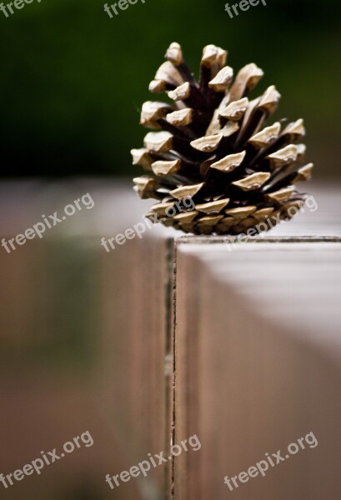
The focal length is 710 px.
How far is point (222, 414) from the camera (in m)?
0.20
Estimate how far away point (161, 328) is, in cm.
22.0
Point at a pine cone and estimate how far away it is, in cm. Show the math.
Pixel: (218, 150)
Opposite edges: (167, 52), (263, 228)
Span in the image = √((263 − 167)² + (228 − 52)²) = 200 px
Physical span ≈ 6.4 cm
Depth = focal length × physical span ÷ span in the image = 710 × 6.4 ÷ 200 = 22.7 cm
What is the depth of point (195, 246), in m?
0.20
